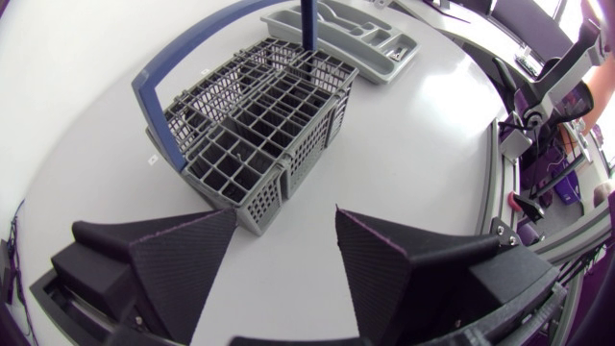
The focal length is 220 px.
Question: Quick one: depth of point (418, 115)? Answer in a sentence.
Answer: In camera coordinates, point (418, 115) has a depth of 37.7 cm.

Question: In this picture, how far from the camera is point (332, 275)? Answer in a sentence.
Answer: The estimated depth of point (332, 275) from the camera is 23.2 cm.

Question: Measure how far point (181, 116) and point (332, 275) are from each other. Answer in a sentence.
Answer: Between point (181, 116) and point (332, 275), the distance is 24.6 cm.

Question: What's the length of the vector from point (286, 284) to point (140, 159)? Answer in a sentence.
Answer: Point (286, 284) and point (140, 159) sit about 31.0 cm from each other.

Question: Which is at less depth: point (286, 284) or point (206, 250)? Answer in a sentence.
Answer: Looking at point (286, 284) and point (206, 250), the camera sits closer to point (206, 250).

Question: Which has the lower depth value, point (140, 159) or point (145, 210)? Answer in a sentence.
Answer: Weighing point (140, 159) against point (145, 210) for camera distance, the nearer is point (145, 210).

